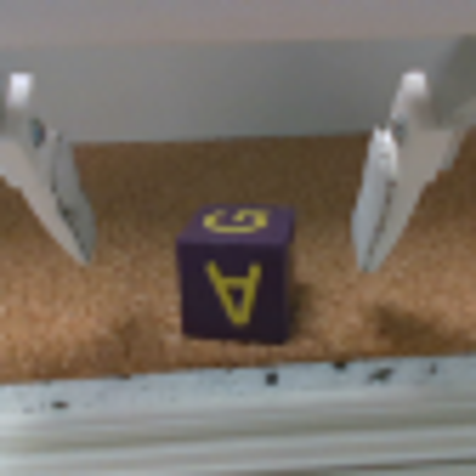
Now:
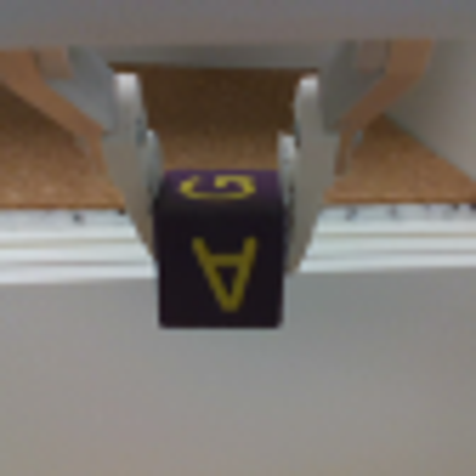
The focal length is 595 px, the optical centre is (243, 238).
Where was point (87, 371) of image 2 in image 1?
out of view
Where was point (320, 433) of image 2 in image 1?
out of view
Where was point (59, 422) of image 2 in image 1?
out of view
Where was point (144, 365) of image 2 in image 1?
out of view
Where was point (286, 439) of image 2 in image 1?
out of view
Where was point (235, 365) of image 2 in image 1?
out of view
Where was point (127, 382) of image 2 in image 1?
out of view
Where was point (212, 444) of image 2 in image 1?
out of view
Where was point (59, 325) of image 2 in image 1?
out of view
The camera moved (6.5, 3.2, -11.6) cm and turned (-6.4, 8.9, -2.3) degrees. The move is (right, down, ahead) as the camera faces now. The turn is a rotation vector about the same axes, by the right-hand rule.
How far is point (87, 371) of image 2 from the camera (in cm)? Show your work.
Same point in image 1: out of view, so can't triangulate
Depth ≈ 26.5 cm
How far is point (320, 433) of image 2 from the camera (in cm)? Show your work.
Same point in image 1: out of view, so can't triangulate
Depth ≈ 27.5 cm
